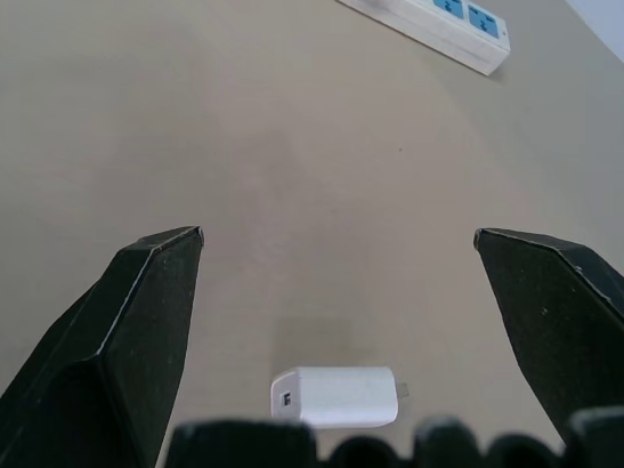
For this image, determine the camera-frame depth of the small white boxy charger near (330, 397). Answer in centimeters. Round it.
19 cm

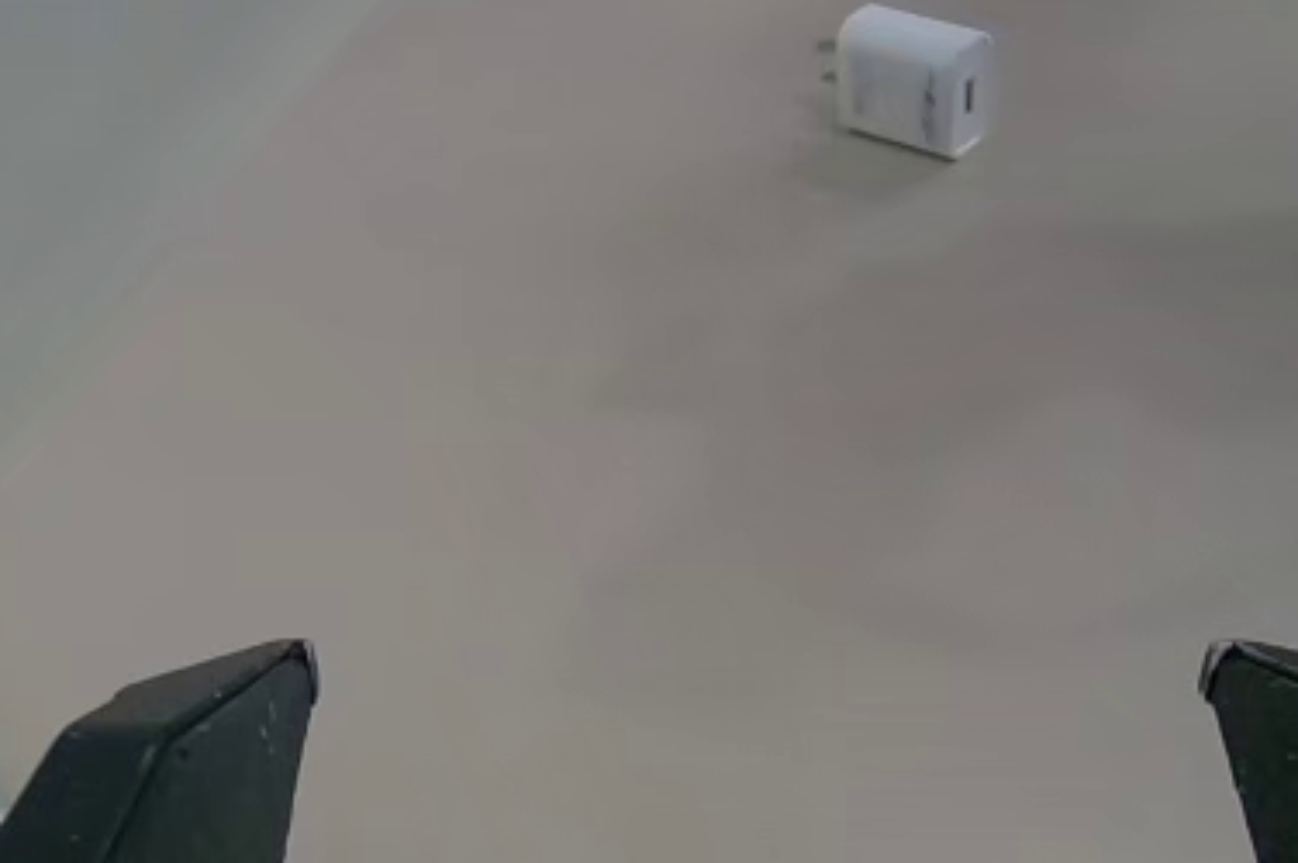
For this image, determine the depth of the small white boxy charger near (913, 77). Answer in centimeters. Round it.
42 cm

